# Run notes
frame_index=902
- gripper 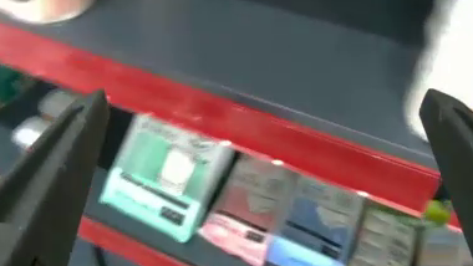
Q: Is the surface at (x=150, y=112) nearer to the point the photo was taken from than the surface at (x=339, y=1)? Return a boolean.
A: True
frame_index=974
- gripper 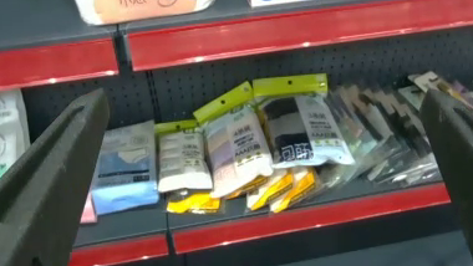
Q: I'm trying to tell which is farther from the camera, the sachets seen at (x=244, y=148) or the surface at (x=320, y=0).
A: The sachets seen at (x=244, y=148)
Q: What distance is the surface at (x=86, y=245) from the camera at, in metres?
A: 0.719m
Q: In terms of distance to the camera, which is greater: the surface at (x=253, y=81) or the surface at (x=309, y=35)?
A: The surface at (x=253, y=81)
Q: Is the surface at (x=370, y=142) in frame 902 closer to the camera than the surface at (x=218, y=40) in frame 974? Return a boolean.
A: True
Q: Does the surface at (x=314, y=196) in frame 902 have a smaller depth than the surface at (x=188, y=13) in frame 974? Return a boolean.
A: False
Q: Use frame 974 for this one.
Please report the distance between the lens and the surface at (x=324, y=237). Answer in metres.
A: 1.117m
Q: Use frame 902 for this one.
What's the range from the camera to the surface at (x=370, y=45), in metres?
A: 0.387m
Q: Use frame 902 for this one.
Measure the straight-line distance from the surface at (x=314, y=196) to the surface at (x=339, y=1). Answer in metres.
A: 0.367m
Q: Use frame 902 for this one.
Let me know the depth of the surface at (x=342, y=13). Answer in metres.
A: 0.420m
